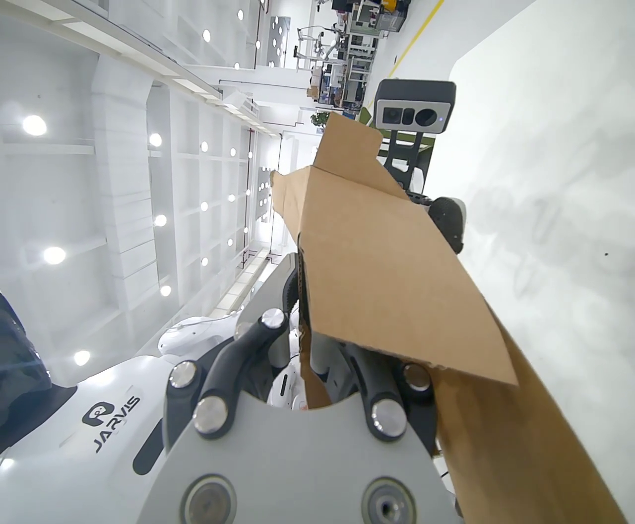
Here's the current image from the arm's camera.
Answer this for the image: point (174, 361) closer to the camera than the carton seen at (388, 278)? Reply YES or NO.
NO
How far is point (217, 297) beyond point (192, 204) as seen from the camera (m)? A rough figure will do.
1.1 metres farther.
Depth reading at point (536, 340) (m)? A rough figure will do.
That's 0.3 metres.
